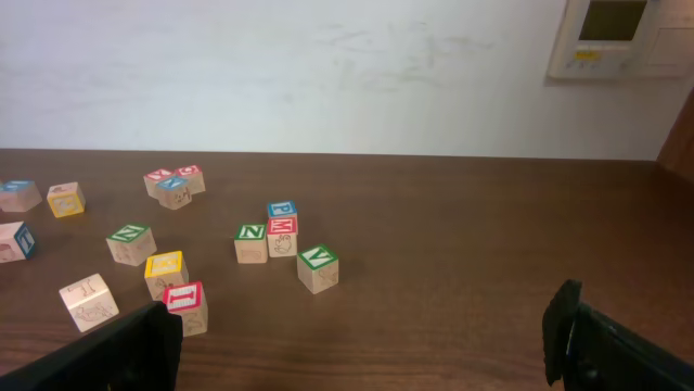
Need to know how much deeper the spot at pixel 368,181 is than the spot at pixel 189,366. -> That's about 275 mm.
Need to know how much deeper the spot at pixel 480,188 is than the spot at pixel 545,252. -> That's about 133 mm.
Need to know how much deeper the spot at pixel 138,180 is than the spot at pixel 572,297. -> That's about 441 mm.
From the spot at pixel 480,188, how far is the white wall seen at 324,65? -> I get 309 mm.
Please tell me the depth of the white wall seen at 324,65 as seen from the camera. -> I'd estimate 558 mm.
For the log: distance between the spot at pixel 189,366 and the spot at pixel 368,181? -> Approximately 350 mm.
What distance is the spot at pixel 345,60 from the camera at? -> 555 mm from the camera.
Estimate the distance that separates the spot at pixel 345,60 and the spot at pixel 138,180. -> roughly 368 mm
